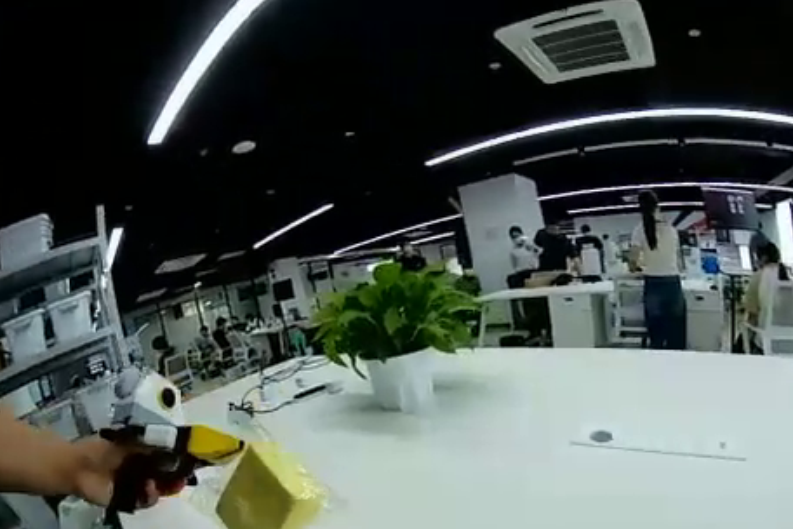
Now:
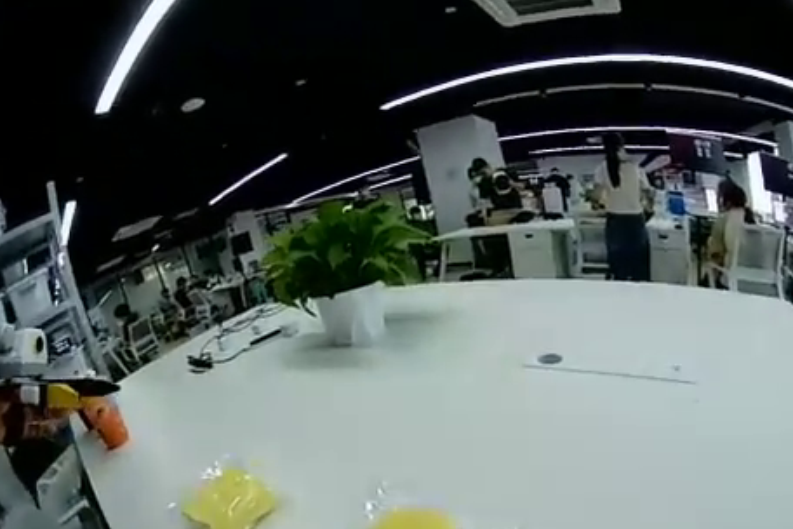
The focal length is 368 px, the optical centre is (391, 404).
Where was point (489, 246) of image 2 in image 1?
[528, 308]
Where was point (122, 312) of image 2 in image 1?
[160, 344]
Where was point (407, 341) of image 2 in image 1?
[456, 411]
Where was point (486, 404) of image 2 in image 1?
[541, 483]
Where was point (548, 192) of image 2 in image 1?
[587, 253]
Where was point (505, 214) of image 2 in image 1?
[544, 276]
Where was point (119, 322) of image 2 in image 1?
[155, 354]
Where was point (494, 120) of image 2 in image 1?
[534, 179]
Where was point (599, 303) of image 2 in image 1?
[644, 376]
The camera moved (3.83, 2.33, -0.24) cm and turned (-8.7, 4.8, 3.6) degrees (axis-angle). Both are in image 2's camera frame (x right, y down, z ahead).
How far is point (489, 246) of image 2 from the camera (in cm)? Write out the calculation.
Match in image 1: (528, 308)
Lens distortion: too large to triangulate
Estimated depth ≈ 334.3 cm
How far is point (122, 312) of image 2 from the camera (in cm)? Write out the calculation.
Match in image 1: (160, 344)
Lens distortion: too large to triangulate
Estimated depth ≈ 434.4 cm
